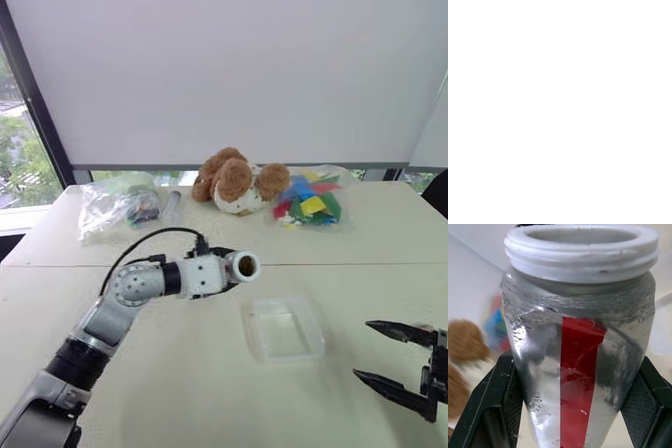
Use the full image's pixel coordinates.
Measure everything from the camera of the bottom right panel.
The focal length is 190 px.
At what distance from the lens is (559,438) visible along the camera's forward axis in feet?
0.275

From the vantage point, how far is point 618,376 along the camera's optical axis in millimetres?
64

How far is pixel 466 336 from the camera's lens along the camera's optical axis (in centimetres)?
28.2

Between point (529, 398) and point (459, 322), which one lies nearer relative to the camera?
point (529, 398)

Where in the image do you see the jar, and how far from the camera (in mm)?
(581,349), 56 mm

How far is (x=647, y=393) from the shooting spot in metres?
0.064

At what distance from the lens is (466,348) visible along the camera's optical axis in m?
0.277

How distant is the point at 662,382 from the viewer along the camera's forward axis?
0.065 m

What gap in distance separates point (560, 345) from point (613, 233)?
1.79 inches

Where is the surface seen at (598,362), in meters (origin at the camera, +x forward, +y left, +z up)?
(0.058, -0.012, -0.008)

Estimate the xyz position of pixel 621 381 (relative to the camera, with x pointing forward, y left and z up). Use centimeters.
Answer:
(6.6, -2.2, -1.6)

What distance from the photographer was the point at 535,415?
0.079 meters

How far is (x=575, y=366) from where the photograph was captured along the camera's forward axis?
0.191 feet

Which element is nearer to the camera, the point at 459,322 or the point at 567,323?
the point at 567,323
